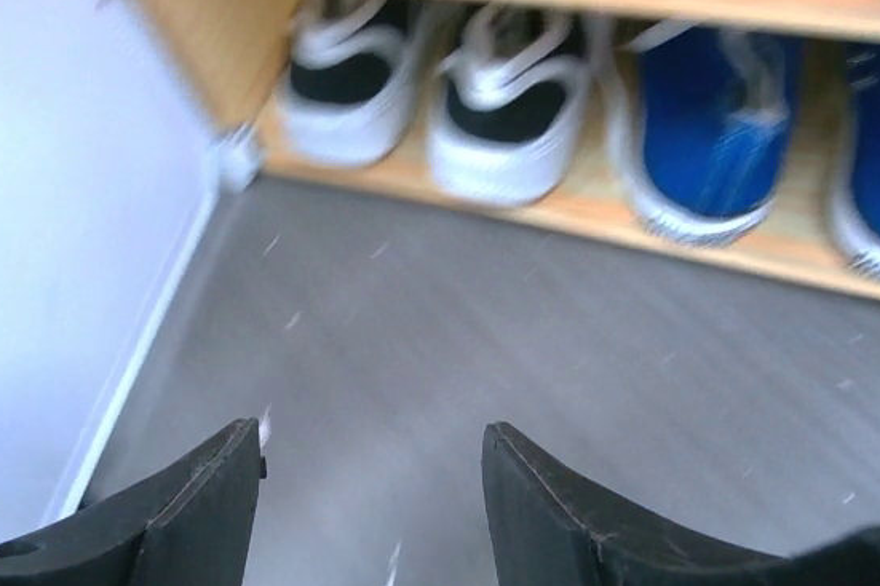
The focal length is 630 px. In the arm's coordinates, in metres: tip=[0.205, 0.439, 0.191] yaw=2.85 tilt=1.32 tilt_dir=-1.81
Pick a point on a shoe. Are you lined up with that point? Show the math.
Shoe: at (508, 104)
Spot straight below the gripper: (444, 545)
Offset right in the picture ≈ 0.049 m
Offset up in the picture ≈ 0.186 m
Picture right, in the arm's axes = (cos(yaw), sin(yaw)) = (cos(2.85), sin(2.85)) = (-0.958, 0.287)
Picture up, in the arm's axes = (-sin(yaw), cos(yaw)) = (-0.287, -0.958)
Move = offset right × picture right + offset up × picture up = 0.049 × (-0.958, 0.287) + 0.186 × (-0.287, -0.958) = (-0.100, -0.164) m
Target = tip + move = (0.205, 0.439) + (-0.100, -0.164) = (0.105, 0.275) m
Length of the move = √((-0.100)² + (-0.164)²) = 0.192 m
Lined up (within 0.02 m)? 0.192 ≥ 0.02, so no
